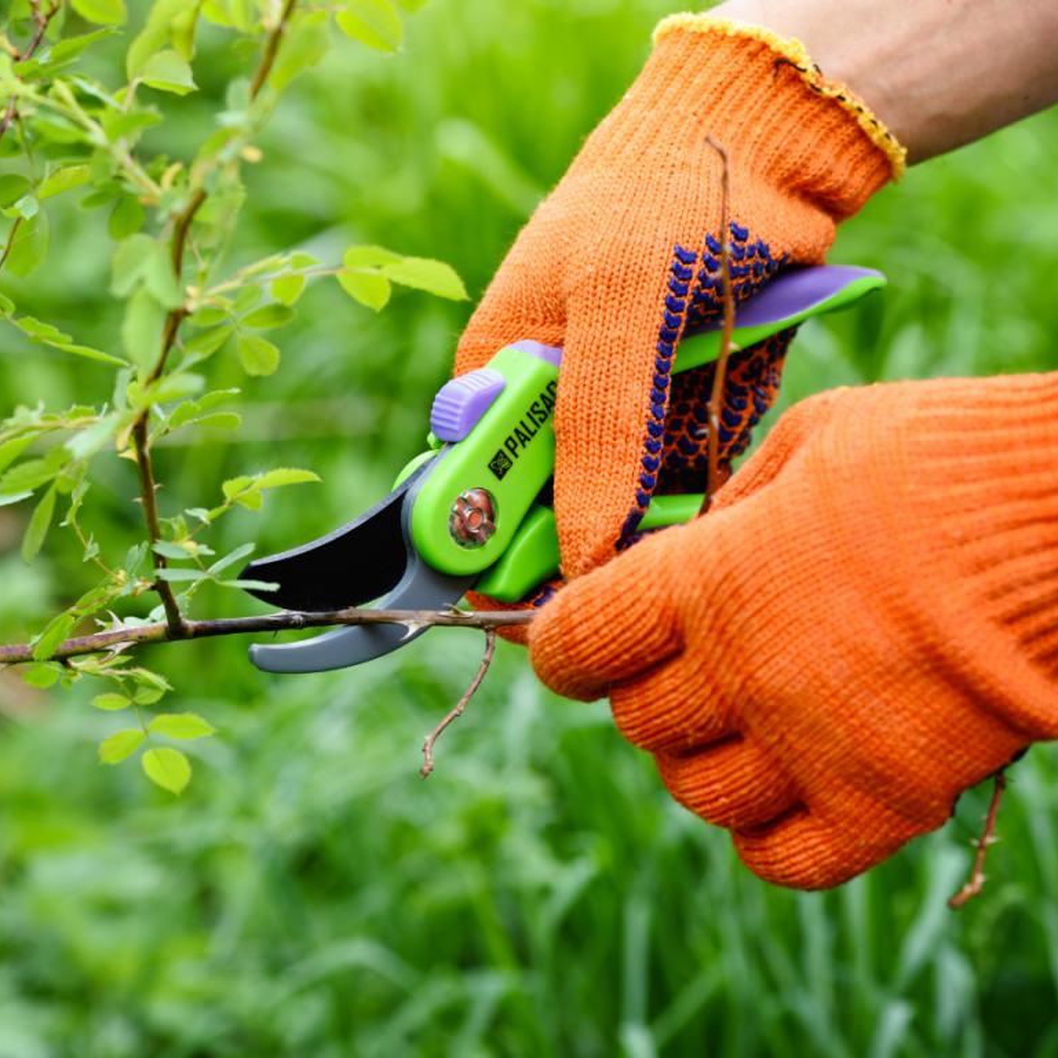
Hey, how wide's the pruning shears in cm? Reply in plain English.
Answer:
That'd be about 6.1 centimeters.
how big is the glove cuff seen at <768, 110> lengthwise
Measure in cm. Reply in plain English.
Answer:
It comes to about 8.6 centimeters.
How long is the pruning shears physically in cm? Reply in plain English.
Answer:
Roughly 20.5 centimeters.
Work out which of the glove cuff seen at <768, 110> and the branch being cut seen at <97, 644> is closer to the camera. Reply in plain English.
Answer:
The branch being cut is closer.
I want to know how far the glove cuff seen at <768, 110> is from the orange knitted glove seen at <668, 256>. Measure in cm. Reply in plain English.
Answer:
Just about 6.6 centimeters.
